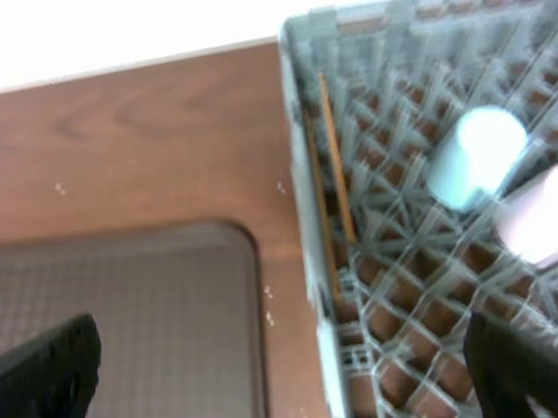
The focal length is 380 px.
Tapping the light-blue cup on its right edge sends it which way, toward the centre or away from the centre of the image?
a) toward the centre b) away from the centre
a
Moving sideways at a steady speed, the light-blue cup would exit the picture slowest by heading which way, right or left?
a) right b) left
b
